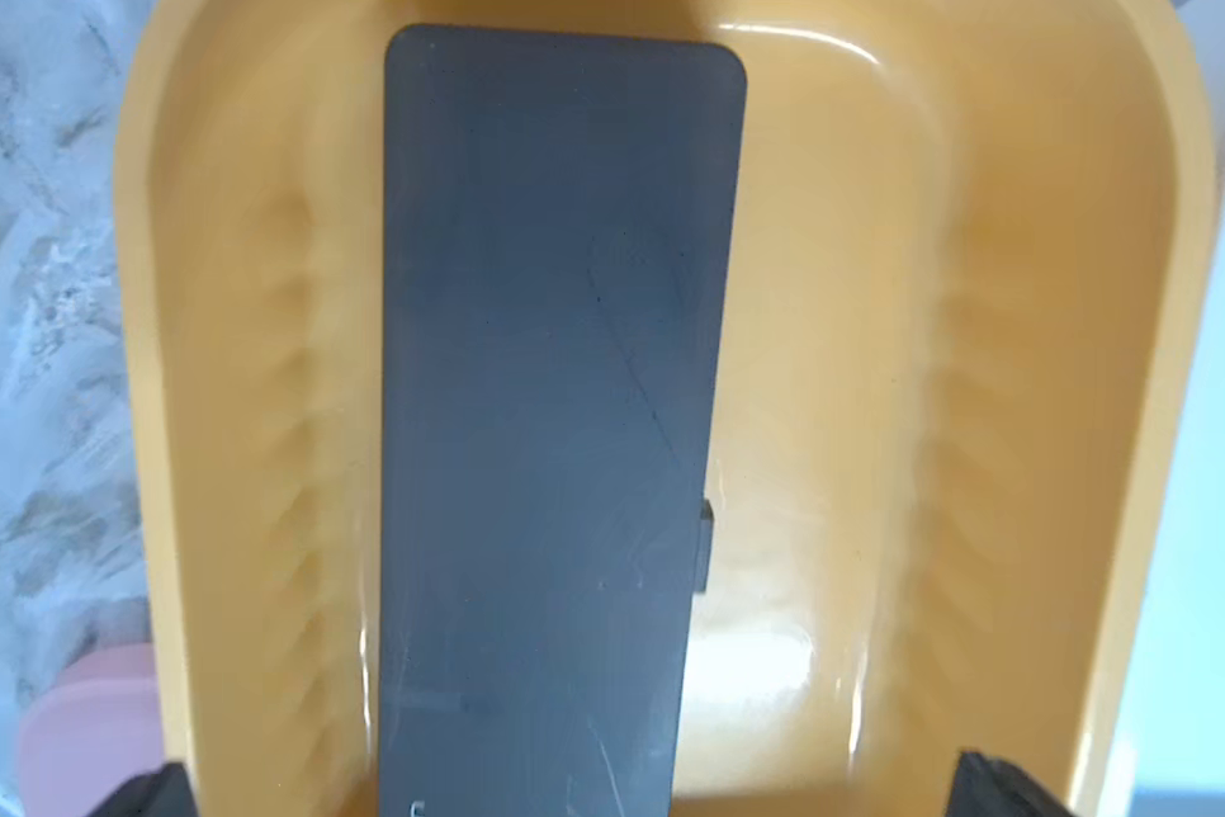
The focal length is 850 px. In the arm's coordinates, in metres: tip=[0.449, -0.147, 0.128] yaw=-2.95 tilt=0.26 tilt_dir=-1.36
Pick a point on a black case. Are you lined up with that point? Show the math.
Black case: at (544, 485)
Spot straight below the gripper: (576, 508)
Offset right in the picture ≈ -0.006 m
Offset up in the picture ≈ 0.004 m
Picture right, in the arm's axes = (cos(yaw), sin(yaw)) = (cos(-2.95), sin(-2.95)) = (-0.982, -0.190)
Picture up, in the arm's axes = (-sin(yaw), cos(yaw)) = (0.190, -0.982)
Move = offset right · picture right + offset up · picture up = -0.006 · (-0.982, -0.190) + 0.004 · (0.190, -0.982) = (0.007, -0.003) m
Goal = tip + move = (0.449, -0.147) + (0.007, -0.003) = (0.456, -0.150) m
Length of the move = √(0.007² + (-0.003)²) = 0.008 m
Lined up (within 0.02 m)? 0.008 < 0.02, so yes
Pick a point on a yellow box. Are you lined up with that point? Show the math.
Yellow box: at (1136, 326)
Spot straight below the gripper: (576, 508)
Offset right in the picture ≈ 0.084 m
Offset up in the picture ≈ 0.042 m
Picture right, in the arm's axes = (cos(yaw), sin(yaw)) = (cos(-2.95), sin(-2.95)) = (-0.982, -0.190)
Picture up, in the arm's axes = (-sin(yaw), cos(yaw)) = (0.190, -0.982)
Move = offset right · picture right + offset up · picture up = 0.084 · (-0.982, -0.190) + 0.042 · (0.190, -0.982) = (-0.075, -0.057) m
Goal = tip + move = (0.449, -0.147) + (-0.075, -0.057) = (0.374, -0.204) m
Length of the move = √((-0.075)² + (-0.057)²) = 0.094 m
Lined up (within 0.02 m)? 0.094 ≥ 0.02, so no
